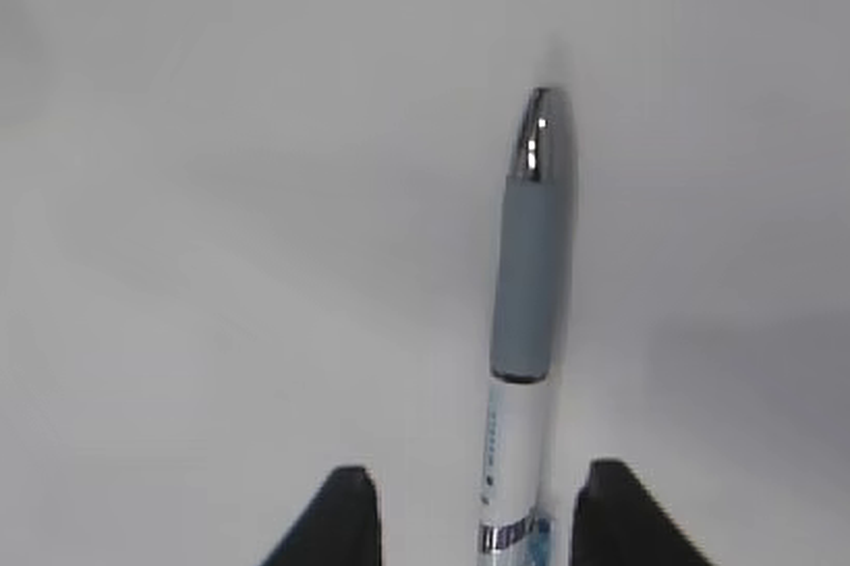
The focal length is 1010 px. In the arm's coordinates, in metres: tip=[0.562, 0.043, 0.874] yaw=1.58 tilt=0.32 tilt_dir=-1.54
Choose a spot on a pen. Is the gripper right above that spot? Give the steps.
Pen: pixel (535, 220)
Where the gripper would land: (594, 241)
Error right in the picture: about -0.010 m
Error up in the picture: about 0.006 m
Picture right, in the arm's axes = (cos(yaw), sin(yaw)) = (cos(1.58), sin(1.58)) = (-0.009, 1.000)
Picture up, in the arm's axes = (-sin(yaw), cos(yaw)) = (-1.000, -0.009)
Move = error right * picture right + error up * picture up = -0.010 * (-0.009, 1.000) + 0.006 * (-1.000, -0.009) = (-0.006, -0.010) m
Target = tip + move = (0.562, 0.043) + (-0.006, -0.010) = (0.556, 0.033) m
Distance to move = sqrt((-0.006)^2 + (-0.010)^2) = 0.012 m
Lined up (within 0.02 m)? 0.012 < 0.02, so yes
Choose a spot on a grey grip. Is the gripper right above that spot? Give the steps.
Grey grip: pixel (529, 287)
Where the gripper would land: (594, 241)
Error right in the picture: about -0.010 m
Error up in the picture: about -0.007 m
Picture right, in the arm's axes = (cos(yaw), sin(yaw)) = (cos(1.58), sin(1.58)) = (-0.009, 1.000)
Picture up, in the arm's axes = (-sin(yaw), cos(yaw)) = (-1.000, -0.009)
Move = error right * picture right + error up * picture up = -0.010 * (-0.009, 1.000) + (-0.007) * (-1.000, -0.009) = (0.007, -0.010) m
Target = tip + move = (0.562, 0.043) + (0.007, -0.010) = (0.569, 0.033) m
Distance to move = sqrt(0.007^2 + (-0.010)^2) = 0.012 m
Lined up (within 0.02 m)? 0.012 < 0.02, so yes
